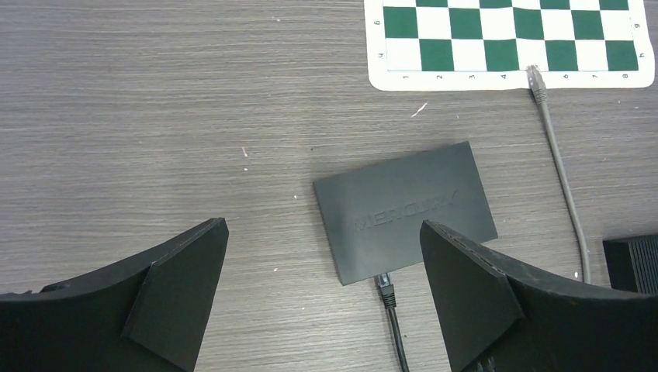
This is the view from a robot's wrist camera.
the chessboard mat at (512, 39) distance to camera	37.3 cm
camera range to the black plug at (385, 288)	31.4 cm
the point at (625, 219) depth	36.3 cm
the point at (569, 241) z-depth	35.4 cm
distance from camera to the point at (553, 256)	35.1 cm
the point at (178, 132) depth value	32.7 cm
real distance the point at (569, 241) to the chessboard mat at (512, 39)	23.1 cm
